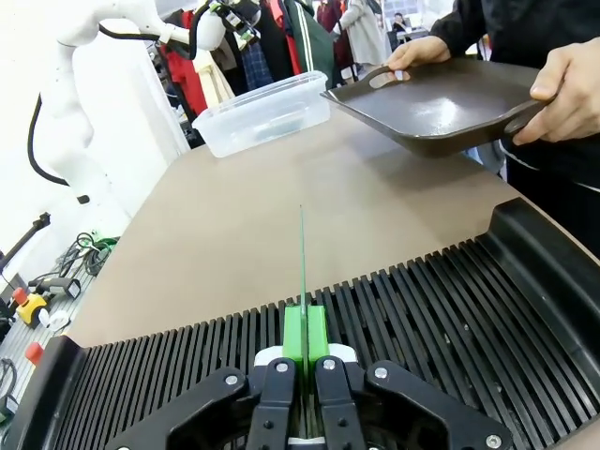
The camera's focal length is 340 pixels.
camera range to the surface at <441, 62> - 56 centimetres
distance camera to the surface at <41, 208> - 120 centimetres
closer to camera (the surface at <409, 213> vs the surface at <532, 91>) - the surface at <532, 91>
